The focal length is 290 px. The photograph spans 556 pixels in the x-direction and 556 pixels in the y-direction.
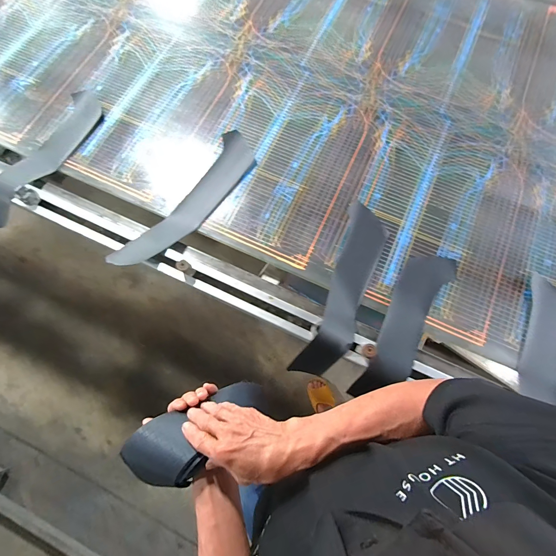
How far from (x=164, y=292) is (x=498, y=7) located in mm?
1476

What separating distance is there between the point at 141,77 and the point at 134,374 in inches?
42.89

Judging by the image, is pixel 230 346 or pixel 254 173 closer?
pixel 254 173

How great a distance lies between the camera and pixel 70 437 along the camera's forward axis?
1154mm

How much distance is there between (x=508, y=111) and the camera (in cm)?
72.8

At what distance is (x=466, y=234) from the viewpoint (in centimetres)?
63.3

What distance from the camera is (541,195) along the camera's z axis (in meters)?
0.662

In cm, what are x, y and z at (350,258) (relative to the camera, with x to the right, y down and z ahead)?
(15.5, -4.1, 62.6)

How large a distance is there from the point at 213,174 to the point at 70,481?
1.261 m

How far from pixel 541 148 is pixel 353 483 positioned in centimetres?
85.7

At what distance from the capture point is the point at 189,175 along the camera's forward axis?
2.235 feet

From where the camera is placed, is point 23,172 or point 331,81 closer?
point 23,172

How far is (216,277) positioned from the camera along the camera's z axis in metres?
0.589

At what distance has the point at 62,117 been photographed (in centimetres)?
70.8

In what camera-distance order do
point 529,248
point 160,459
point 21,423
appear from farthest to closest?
point 21,423
point 529,248
point 160,459

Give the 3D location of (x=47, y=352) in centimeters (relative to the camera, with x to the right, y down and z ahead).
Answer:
(-93.2, 30.0, 118.9)

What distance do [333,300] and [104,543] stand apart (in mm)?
1241

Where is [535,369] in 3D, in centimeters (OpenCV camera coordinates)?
(48.1, 17.1, 54.9)

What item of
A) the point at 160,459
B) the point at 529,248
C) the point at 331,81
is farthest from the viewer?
the point at 331,81

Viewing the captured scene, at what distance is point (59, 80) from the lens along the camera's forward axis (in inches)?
29.07

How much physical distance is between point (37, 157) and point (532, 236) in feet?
3.674

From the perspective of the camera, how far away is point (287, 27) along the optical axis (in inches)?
31.40

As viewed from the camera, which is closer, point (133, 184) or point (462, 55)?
point (133, 184)
